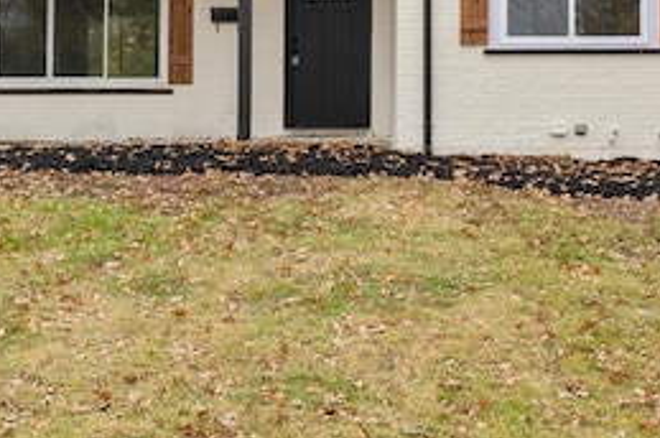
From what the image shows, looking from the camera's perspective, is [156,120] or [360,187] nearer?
[360,187]

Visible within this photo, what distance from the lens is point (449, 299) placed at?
6329 millimetres

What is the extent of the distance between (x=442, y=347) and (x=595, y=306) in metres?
1.19

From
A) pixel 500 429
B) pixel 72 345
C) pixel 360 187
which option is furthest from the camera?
pixel 360 187

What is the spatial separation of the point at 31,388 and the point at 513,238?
3764 millimetres

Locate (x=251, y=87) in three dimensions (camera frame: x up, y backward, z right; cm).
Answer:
(147, -1139, -88)

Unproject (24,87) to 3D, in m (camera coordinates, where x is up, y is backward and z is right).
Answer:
(1.57, -12.22, -3.63)

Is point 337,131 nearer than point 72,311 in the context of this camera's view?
No

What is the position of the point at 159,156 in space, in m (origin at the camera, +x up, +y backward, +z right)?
(0.63, -10.27, -1.70)

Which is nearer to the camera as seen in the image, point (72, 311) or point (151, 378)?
point (151, 378)

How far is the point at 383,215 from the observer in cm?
808

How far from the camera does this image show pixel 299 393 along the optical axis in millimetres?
5046

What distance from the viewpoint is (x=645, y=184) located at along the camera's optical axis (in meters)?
9.13

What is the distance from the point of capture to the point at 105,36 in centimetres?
1232

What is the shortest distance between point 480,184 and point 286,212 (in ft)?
6.56

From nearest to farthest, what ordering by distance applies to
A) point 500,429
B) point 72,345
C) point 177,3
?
point 500,429 < point 72,345 < point 177,3

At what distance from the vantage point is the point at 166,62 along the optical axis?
481 inches

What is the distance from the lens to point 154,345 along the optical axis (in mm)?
5678

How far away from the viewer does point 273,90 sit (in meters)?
12.2

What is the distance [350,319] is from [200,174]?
390cm

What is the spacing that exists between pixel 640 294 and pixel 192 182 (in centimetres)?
433

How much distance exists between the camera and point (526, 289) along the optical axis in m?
6.52

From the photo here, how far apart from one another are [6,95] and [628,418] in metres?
9.36
